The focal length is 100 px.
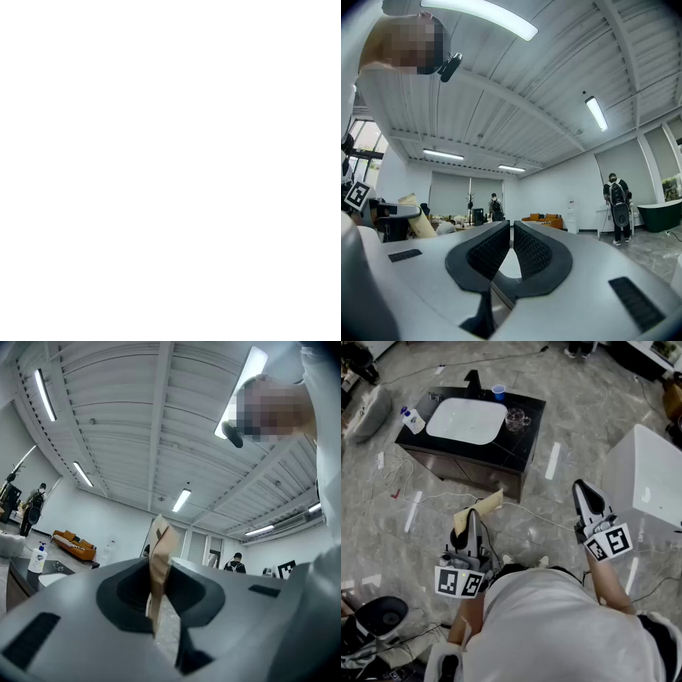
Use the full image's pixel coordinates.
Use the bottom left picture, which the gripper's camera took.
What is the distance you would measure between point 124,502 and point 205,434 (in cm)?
361.7

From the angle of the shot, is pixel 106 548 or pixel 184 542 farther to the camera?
pixel 184 542

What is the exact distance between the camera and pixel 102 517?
11.394ft

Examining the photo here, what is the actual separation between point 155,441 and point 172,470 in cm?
81.1

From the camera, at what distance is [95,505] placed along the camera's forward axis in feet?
11.619

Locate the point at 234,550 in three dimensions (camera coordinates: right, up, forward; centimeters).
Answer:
(324.3, -189.7, 453.0)

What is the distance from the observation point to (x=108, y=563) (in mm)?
2948

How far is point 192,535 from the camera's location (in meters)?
4.324

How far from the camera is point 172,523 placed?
4223 mm

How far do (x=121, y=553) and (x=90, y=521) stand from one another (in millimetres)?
1828

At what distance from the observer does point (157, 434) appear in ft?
4.395

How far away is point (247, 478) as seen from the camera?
177.1 cm

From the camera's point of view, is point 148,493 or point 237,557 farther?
point 148,493

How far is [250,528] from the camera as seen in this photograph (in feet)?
11.347

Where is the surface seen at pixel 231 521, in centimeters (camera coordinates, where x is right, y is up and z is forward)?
(229.3, -36.2, 355.2)

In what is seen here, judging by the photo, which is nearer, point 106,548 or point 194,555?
point 106,548

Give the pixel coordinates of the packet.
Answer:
[161, 552]

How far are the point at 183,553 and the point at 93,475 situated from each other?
4250 millimetres
